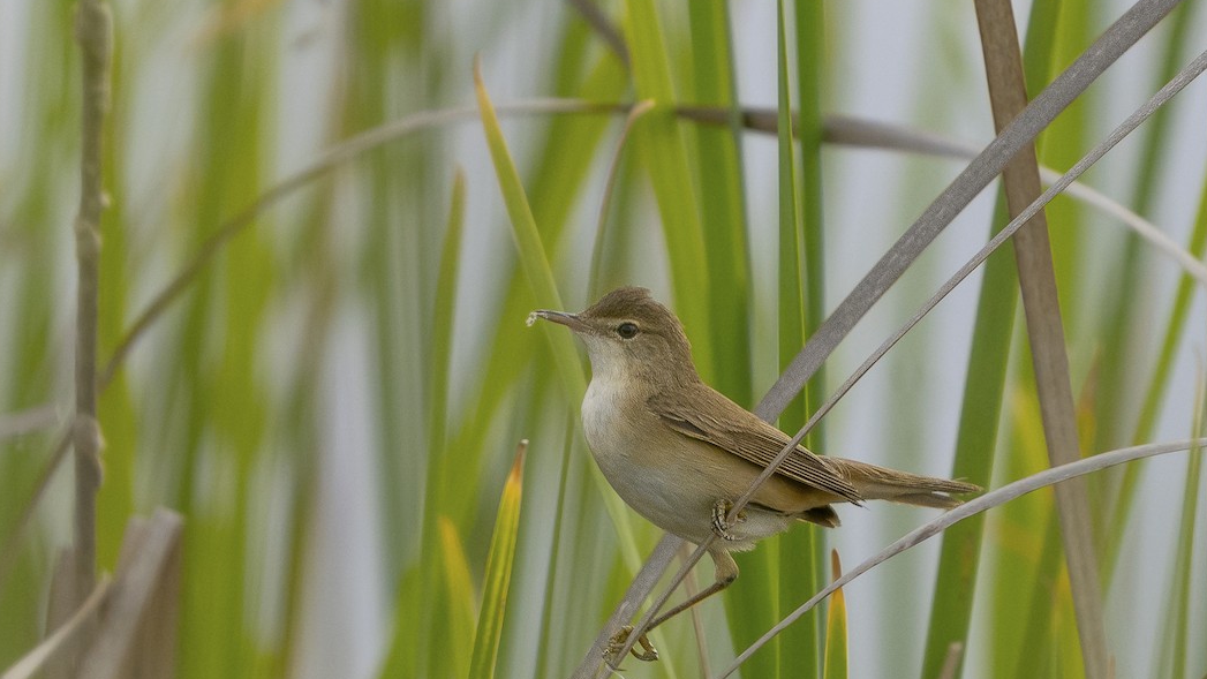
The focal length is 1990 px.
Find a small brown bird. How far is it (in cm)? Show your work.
Position in the image: (704, 445)
Endpoints: (529, 321), (944, 507)
Apparent size = sqrt((944 - 529)^2 + (507 - 321)^2) = 455 px
Actual size ≈ 12.2 cm
Depth = focal length * actual size / apparent size = 1990 * 12.2 / 455 = 53.4 cm
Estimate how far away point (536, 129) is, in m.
0.68
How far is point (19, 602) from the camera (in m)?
0.65
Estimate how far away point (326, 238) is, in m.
0.72
